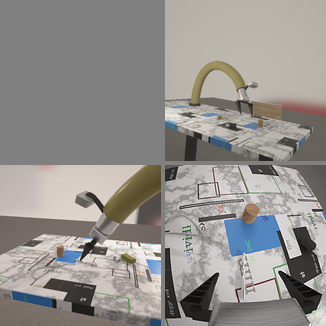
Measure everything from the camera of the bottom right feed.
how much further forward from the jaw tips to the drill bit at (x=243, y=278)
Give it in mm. Close to 22 millimeters.
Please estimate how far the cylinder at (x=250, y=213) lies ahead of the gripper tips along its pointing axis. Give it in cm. About 5.7 centimeters along the axis.
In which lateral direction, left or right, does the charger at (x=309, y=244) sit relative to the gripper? Right, as far as I can tell.
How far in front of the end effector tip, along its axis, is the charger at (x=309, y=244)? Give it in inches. Still 2.6 inches.
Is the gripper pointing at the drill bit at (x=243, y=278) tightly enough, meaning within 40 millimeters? Yes
